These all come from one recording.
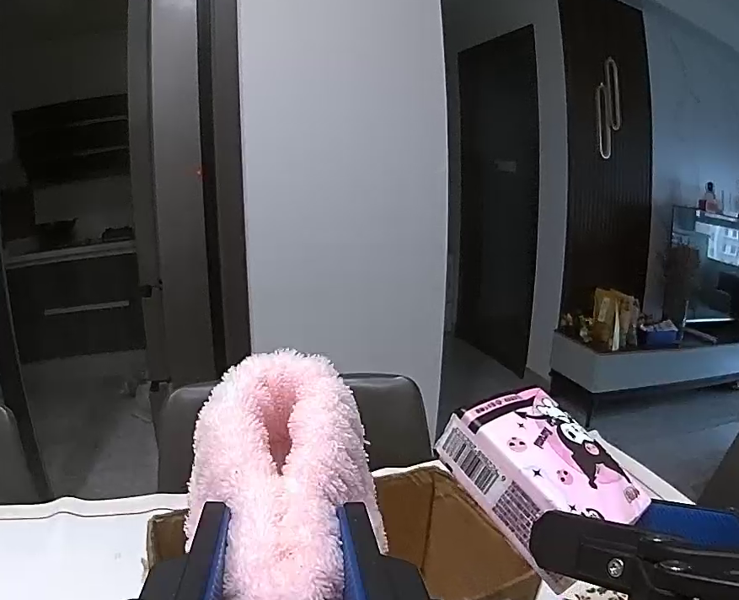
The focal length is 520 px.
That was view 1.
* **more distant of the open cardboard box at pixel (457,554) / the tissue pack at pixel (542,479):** open cardboard box
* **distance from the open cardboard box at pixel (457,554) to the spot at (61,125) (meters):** 3.5
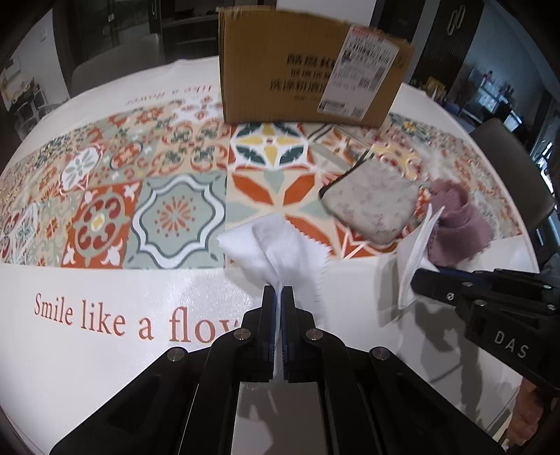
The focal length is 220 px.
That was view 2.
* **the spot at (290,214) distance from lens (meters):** 0.2
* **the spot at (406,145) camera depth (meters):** 0.3
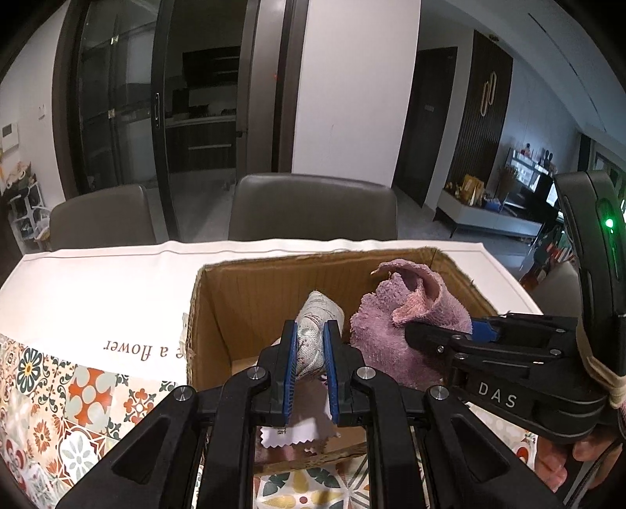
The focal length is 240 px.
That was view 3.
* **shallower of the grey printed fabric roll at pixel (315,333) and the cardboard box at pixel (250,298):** grey printed fabric roll
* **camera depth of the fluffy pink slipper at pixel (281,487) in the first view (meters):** 0.1
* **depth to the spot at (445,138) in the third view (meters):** 2.0
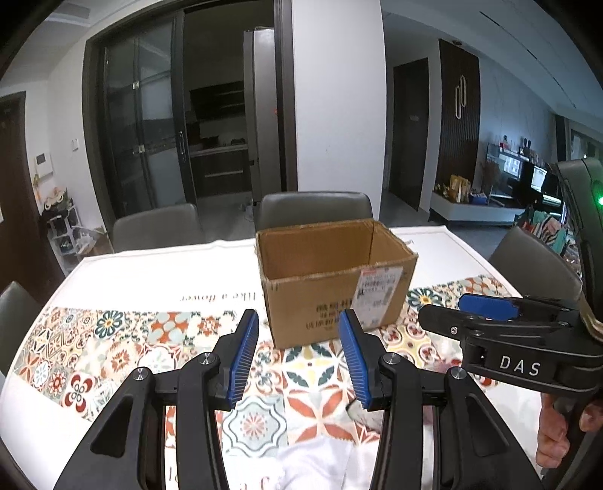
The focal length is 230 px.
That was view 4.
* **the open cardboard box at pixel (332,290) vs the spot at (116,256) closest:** open cardboard box at pixel (332,290)
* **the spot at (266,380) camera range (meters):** 0.3
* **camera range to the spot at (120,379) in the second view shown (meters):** 0.1
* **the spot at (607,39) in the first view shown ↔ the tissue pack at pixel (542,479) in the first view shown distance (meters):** 3.0
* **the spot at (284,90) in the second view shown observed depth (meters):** 0.2
